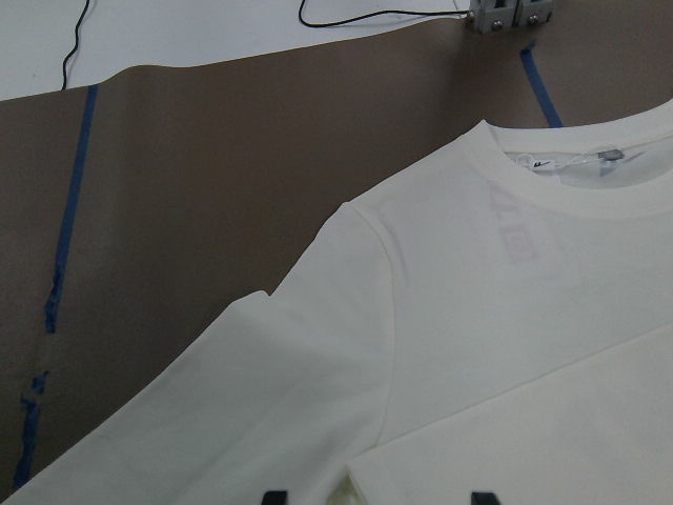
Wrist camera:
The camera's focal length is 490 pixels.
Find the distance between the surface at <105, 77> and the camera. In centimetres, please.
63.9
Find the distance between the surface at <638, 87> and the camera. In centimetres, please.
39.5
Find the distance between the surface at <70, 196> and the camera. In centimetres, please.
40.3
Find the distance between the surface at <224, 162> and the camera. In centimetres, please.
40.4
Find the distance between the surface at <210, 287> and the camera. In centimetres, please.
34.6
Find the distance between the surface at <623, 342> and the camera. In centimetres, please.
29.4
